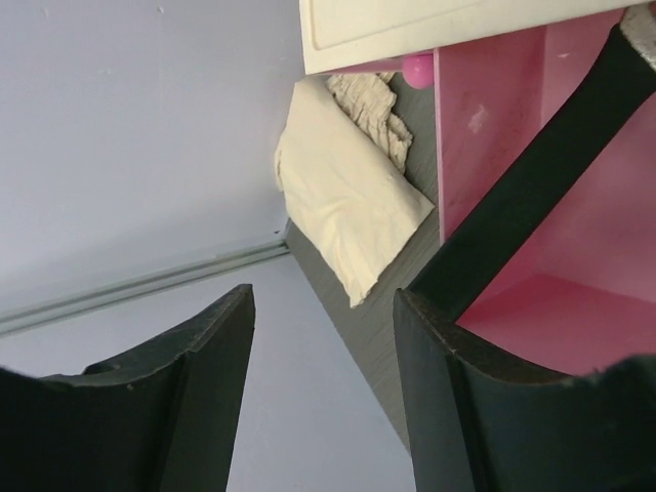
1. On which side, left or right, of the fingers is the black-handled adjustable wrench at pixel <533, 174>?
Looks like right.
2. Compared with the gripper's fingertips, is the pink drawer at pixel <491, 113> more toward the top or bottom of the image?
The pink drawer at pixel <491, 113> is nearer the top of the image than the gripper's fingertips.
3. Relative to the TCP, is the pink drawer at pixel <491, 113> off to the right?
Yes
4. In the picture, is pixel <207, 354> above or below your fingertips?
In the picture, pixel <207, 354> is below the fingertips.
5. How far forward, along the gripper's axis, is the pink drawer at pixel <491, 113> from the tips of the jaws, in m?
Roughly 0.067m ahead of the tips.
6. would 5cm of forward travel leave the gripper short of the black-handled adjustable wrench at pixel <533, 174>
No
